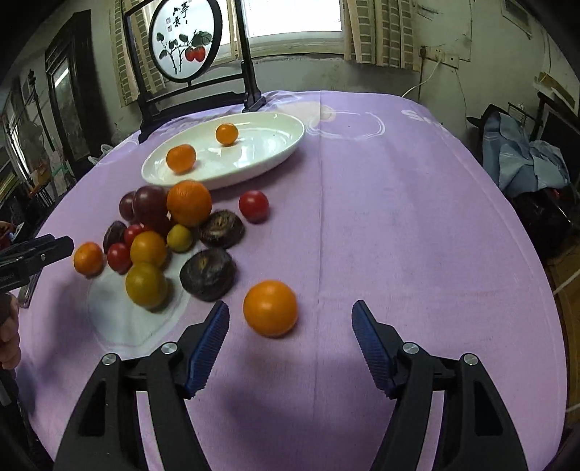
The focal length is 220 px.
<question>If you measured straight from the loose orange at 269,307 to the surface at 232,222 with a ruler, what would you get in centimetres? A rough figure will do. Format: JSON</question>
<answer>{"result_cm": 9}</answer>
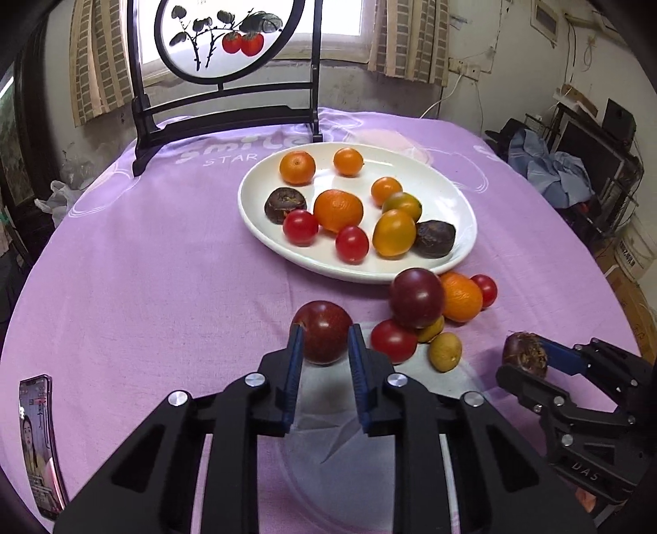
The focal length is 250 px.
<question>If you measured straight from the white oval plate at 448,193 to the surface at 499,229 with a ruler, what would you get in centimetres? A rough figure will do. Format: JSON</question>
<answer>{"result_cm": 9}</answer>
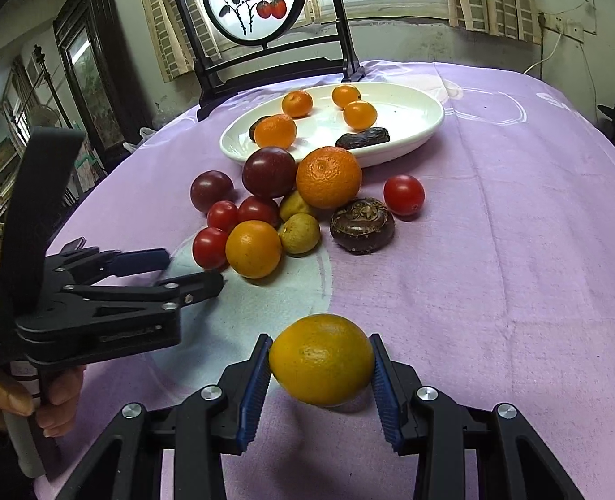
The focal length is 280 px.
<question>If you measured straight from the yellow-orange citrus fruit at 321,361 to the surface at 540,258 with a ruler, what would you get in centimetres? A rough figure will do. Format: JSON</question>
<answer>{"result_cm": 16}</answer>
